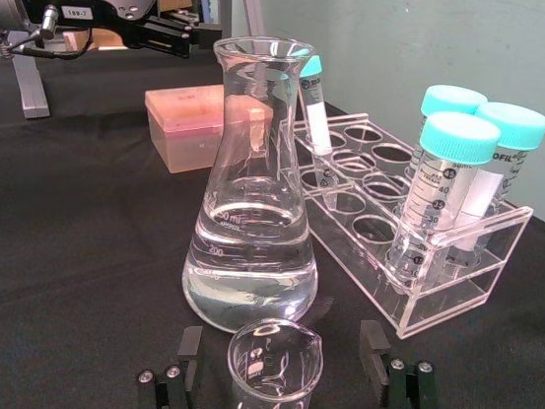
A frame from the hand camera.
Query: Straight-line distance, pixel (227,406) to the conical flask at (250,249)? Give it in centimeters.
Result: ~7.7 centimeters
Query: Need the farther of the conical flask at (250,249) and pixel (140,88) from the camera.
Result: Pixel (140,88)
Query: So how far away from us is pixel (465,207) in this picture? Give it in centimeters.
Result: ~21.9 centimeters
